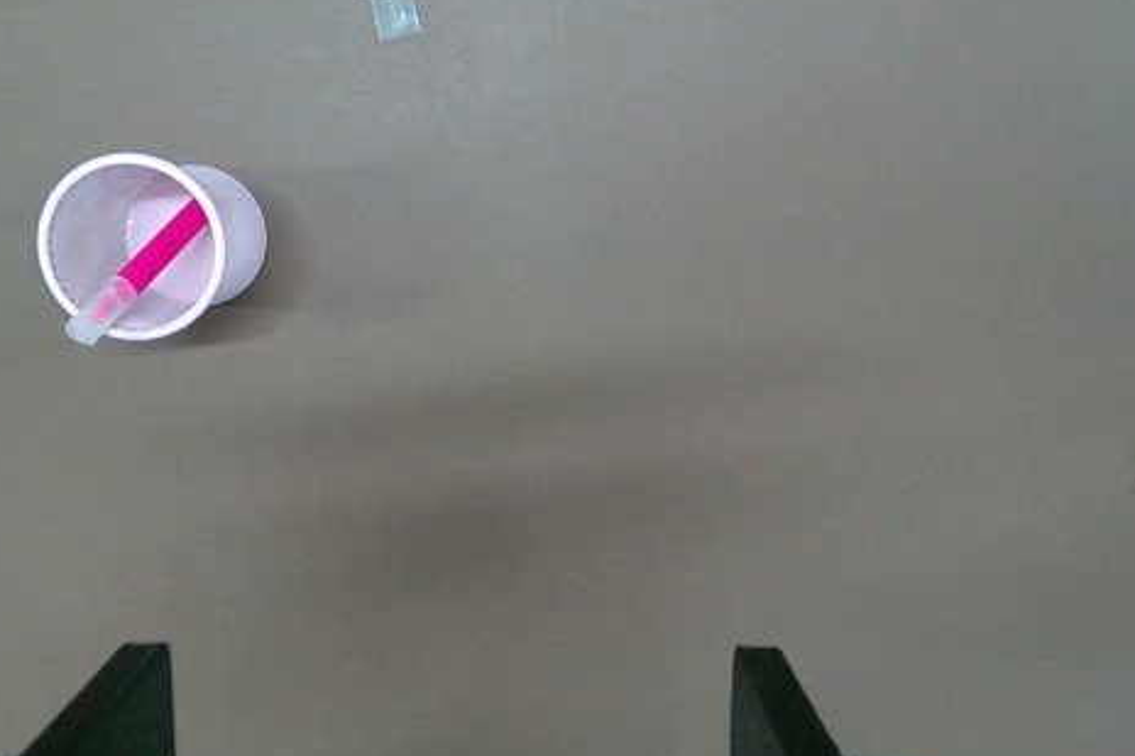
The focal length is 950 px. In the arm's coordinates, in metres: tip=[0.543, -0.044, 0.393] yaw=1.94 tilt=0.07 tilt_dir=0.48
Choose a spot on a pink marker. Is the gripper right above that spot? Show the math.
Pink marker: at (179, 231)
Where the gripper would land: (493, 306)
Error right in the picture ≈ -0.162 m
Error up in the picture ≈ 0.052 m
Picture right, in the arm's axes = (cos(yaw), sin(yaw)) = (cos(1.94), sin(1.94)) = (-0.361, 0.933)
Picture up, in the arm's axes = (-sin(yaw), cos(yaw)) = (-0.933, -0.361)
Move = error right × picture right + error up × picture up = -0.162 × (-0.361, 0.933) + 0.052 × (-0.933, -0.361) = (0.010, -0.170) m
New position = tip + move = (0.543, -0.044) + (0.010, -0.170) = (0.553, -0.214) m
Length of the move = √(0.010² + (-0.170)²) = 0.170 m
Lined up (within 0.02 m)? 0.170 ≥ 0.02, so no
